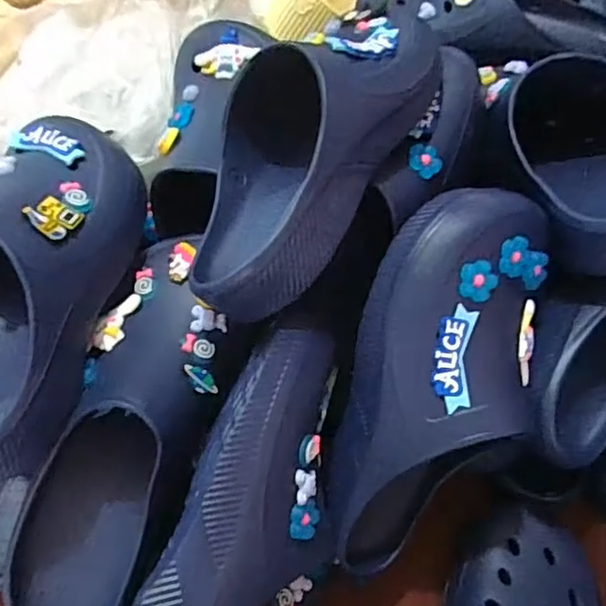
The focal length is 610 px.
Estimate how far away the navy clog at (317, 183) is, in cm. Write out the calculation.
Edges: (401, 19), (215, 310)
Actual size ≈ 22.1 cm
Apparent size = √((401 − 215)² + (310 − 19)²) = 345 px
Depth = focal length × actual size / apparent size = 610 × 22.1 / 345 = 39.1 cm
